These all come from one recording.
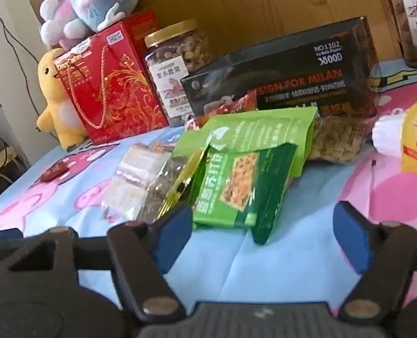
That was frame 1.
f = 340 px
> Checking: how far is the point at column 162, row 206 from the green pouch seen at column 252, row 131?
Best guess: 95 mm.
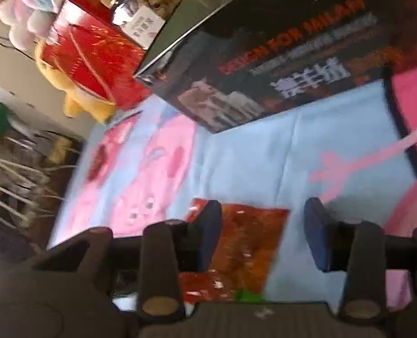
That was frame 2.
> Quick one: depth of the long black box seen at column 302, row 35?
157 mm, roughly.
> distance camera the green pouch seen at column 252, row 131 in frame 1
It's roughly 272 mm from the lens.
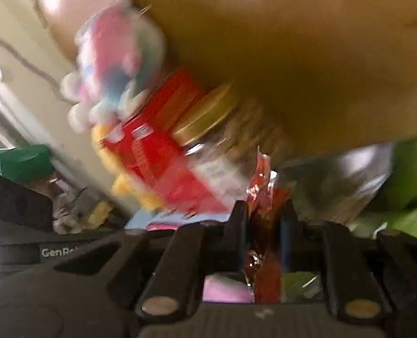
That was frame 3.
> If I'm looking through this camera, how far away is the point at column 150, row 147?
Somewhere near 468 mm.
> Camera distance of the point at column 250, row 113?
Roughly 387 mm from the viewpoint.
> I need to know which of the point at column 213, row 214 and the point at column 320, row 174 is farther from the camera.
the point at column 213, row 214
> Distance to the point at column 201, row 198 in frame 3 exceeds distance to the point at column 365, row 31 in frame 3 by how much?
Depth difference is 219 mm.
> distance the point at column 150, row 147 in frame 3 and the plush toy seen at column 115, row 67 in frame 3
Just about 119 mm.
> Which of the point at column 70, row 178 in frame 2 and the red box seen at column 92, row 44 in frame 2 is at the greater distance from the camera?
I think the point at column 70, row 178 in frame 2.
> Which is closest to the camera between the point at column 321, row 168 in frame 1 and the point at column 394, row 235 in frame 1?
The point at column 394, row 235 in frame 1 is nearer the lens.
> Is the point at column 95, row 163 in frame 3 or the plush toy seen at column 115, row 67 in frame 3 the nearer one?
Pretty sure it's the plush toy seen at column 115, row 67 in frame 3.
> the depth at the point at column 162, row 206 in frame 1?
The depth is 273 mm.
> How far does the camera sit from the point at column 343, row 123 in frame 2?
Around 171 mm.
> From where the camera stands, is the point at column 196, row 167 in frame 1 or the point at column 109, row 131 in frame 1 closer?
Closer: the point at column 196, row 167 in frame 1
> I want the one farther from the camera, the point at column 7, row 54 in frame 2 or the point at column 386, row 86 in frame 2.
The point at column 7, row 54 in frame 2 is more distant.
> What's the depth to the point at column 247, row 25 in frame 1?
That's 559 mm.
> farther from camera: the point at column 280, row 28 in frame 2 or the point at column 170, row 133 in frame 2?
The point at column 170, row 133 in frame 2 is farther.
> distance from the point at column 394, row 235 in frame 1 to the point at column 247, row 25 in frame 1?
Estimated: 549 mm.
